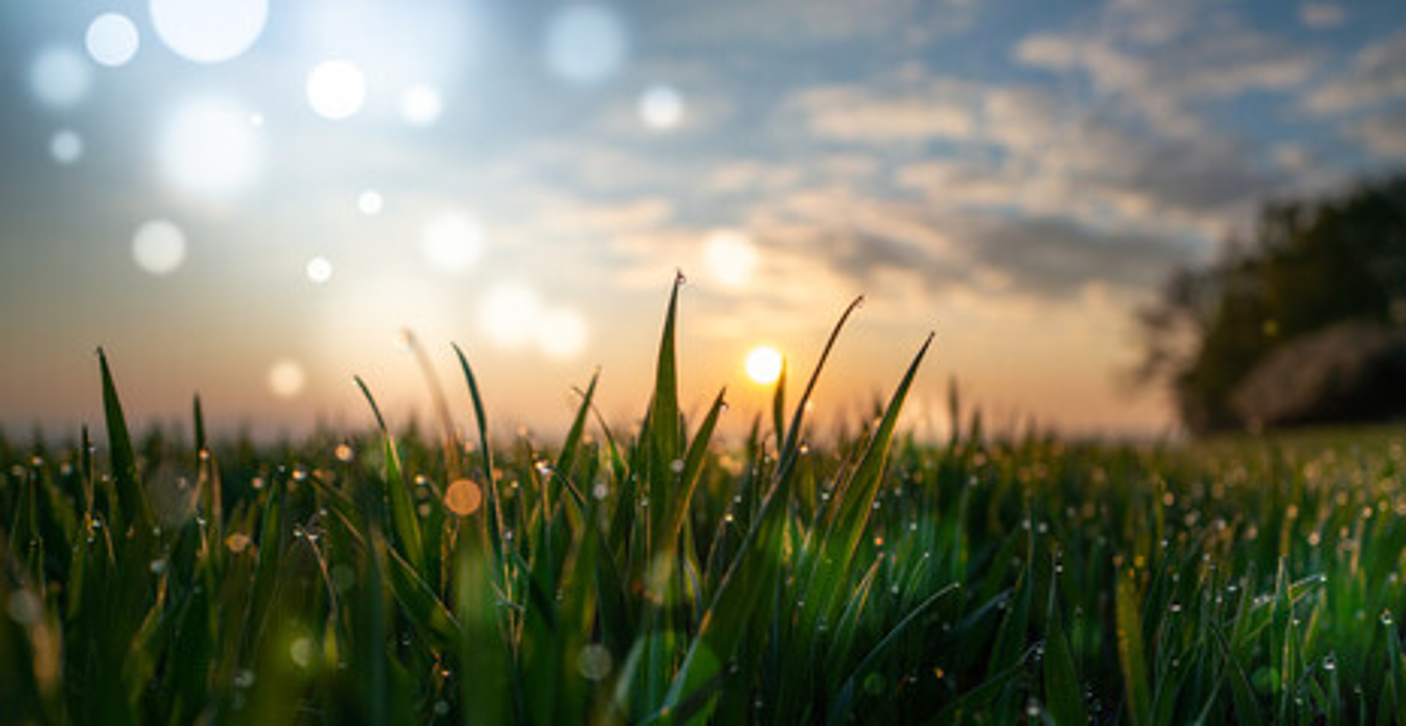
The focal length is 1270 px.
camera-to-green grass blade at (122, 455) distance	41.9 centimeters
